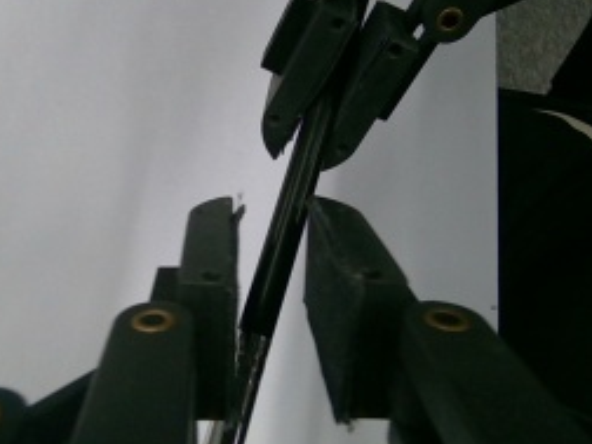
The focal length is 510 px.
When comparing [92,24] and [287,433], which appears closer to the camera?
[287,433]

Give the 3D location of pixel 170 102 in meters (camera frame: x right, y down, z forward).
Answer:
(-0.057, -0.055, 0.227)

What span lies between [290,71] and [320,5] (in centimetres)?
1.6

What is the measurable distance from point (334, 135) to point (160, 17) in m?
0.157

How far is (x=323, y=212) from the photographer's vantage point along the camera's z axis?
9.8cm

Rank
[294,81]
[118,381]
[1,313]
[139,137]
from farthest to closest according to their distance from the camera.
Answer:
[139,137] → [1,313] → [294,81] → [118,381]

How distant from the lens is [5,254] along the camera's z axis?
19.9cm

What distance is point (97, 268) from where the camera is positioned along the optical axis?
0.661 feet

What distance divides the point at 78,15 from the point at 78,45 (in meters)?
0.018

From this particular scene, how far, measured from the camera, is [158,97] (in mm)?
227

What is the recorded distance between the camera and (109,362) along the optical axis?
0.062 metres

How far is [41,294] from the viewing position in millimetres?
196

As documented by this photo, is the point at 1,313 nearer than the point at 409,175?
Yes

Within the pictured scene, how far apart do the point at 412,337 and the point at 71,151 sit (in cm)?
18.9

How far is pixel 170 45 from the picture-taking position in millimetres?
235

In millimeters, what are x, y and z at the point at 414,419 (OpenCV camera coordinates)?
(16, 27, 74)

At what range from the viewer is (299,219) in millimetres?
104

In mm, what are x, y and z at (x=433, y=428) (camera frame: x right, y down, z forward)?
(18, 27, 71)

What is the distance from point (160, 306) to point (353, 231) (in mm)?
37

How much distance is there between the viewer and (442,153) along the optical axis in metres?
0.233

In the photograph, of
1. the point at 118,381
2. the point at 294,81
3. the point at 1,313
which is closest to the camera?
the point at 118,381

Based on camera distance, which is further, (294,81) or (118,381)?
(294,81)

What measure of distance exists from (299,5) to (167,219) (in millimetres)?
120
